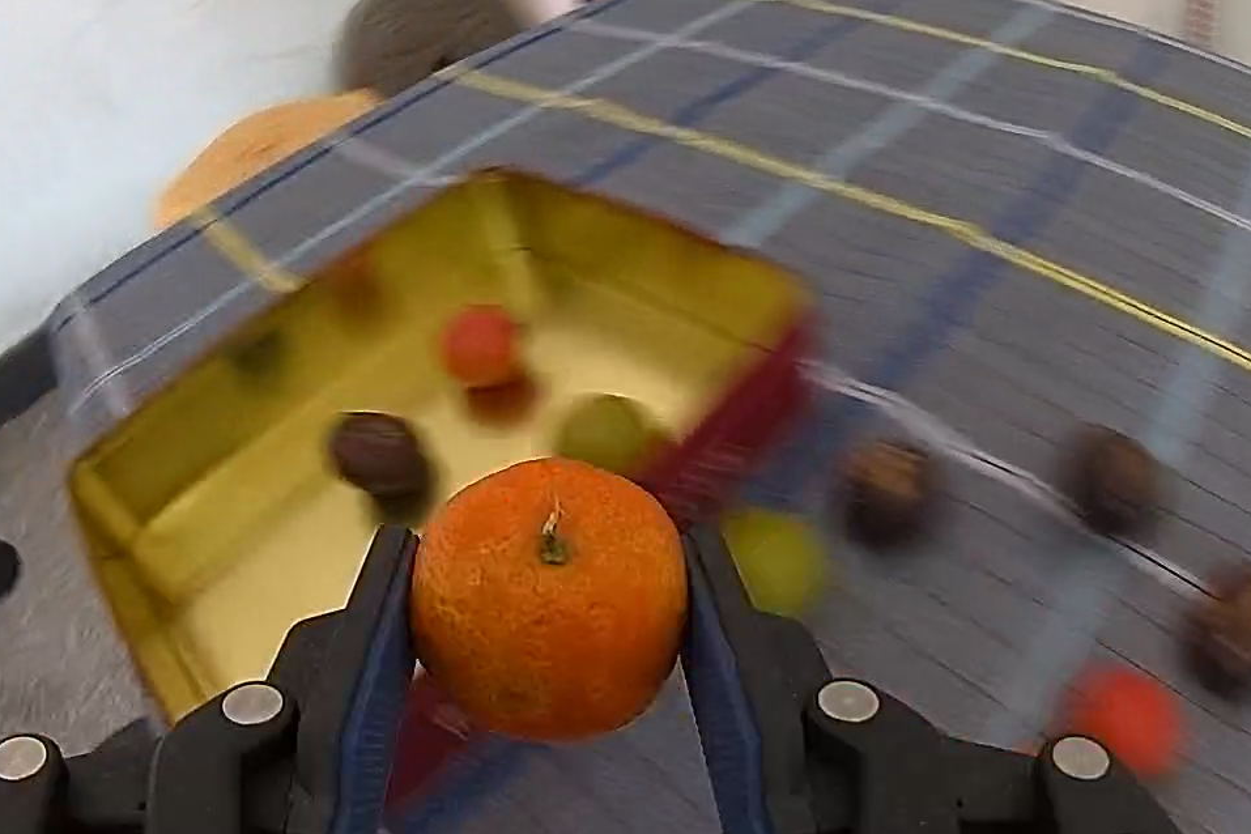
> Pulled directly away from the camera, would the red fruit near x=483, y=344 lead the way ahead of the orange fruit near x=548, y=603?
yes
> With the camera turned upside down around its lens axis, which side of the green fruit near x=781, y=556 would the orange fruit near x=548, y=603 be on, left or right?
right
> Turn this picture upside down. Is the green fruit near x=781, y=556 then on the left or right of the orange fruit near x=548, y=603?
left
